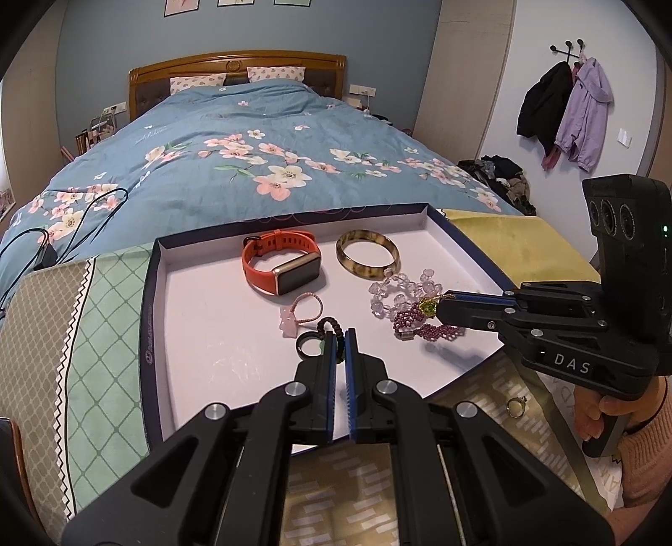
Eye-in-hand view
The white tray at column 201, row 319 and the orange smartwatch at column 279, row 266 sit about 0.07 m from each other.
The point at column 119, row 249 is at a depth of 0.29 m.
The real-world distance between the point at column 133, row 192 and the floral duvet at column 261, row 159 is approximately 0.30 m.
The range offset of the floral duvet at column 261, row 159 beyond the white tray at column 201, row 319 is 0.36 m.
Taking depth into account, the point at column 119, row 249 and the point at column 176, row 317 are 0.25 m apart.
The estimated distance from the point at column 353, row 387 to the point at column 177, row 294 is 0.17 m.
